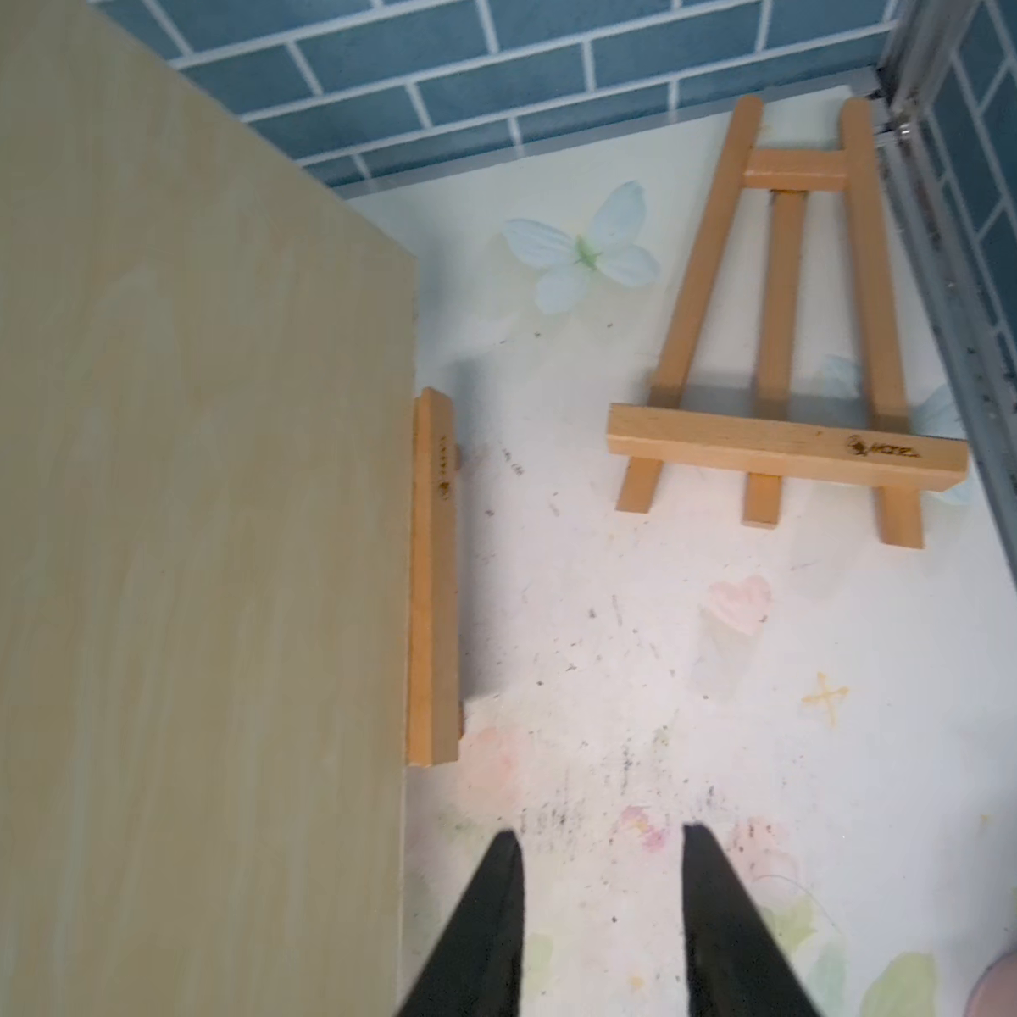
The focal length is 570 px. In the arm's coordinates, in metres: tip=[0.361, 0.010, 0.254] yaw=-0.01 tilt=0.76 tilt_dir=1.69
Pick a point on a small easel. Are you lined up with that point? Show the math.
Small easel: at (877, 457)
Going straight down, the gripper lands at: (641, 752)
Offset right in the picture ≈ 0.132 m
Offset up in the picture ≈ 0.146 m
Picture right, in the arm's axes = (cos(yaw), sin(yaw)) = (cos(-0.01), sin(-0.01)) = (1.000, -0.010)
Picture up, in the arm's axes = (-sin(yaw), cos(yaw)) = (0.010, 1.000)
Move = offset right × picture right + offset up × picture up = 0.132 × (1.000, -0.010) + 0.146 × (0.010, 1.000) = (0.133, 0.145) m
New position = tip + move = (0.361, 0.010) + (0.133, 0.145) = (0.494, 0.155) m
Length of the move = √(0.133² + 0.145²) = 0.197 m
Lined up (within 0.02 m)? 0.197 ≥ 0.02, so no
